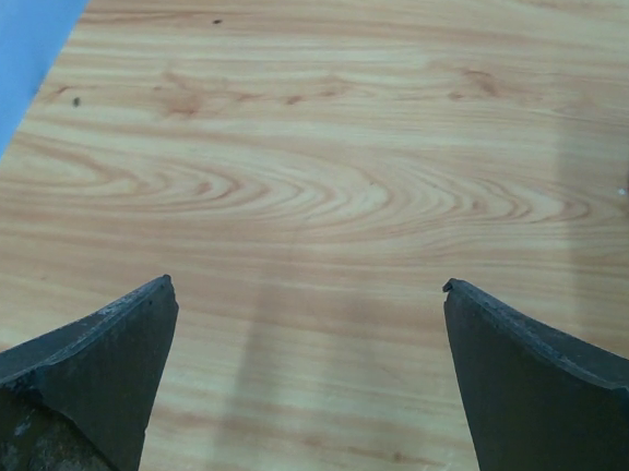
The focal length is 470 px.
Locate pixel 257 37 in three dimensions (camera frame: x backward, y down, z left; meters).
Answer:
(-0.318, -0.134, 0.039)

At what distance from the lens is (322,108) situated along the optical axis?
28.4 centimetres

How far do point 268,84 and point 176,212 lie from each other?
101 millimetres

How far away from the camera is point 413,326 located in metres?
0.221

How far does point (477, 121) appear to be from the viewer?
0.268 metres

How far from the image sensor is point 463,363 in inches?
5.16

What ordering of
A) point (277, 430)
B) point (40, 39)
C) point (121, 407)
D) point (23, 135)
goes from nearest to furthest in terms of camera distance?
point (121, 407) → point (277, 430) → point (23, 135) → point (40, 39)

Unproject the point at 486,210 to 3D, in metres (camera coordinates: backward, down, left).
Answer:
(-0.243, -0.013, -0.089)

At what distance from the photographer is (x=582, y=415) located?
75 mm

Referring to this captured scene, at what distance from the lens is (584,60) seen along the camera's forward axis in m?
0.279

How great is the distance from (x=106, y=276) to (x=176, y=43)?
17.2 centimetres

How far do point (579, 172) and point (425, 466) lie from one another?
168 mm

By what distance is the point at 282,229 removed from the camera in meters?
0.251

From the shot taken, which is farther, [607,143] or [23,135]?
[23,135]

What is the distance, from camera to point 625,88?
10.52 inches

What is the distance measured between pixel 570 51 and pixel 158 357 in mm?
290

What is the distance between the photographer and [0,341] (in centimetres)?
24.0

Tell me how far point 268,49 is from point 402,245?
165 mm

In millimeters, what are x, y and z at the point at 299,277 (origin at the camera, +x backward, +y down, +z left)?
(-238, 21, 7)

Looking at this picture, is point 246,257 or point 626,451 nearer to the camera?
point 626,451

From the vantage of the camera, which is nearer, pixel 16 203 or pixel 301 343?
pixel 301 343

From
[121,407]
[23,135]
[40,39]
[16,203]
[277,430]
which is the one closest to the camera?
[121,407]

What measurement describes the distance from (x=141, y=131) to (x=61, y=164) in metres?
0.052
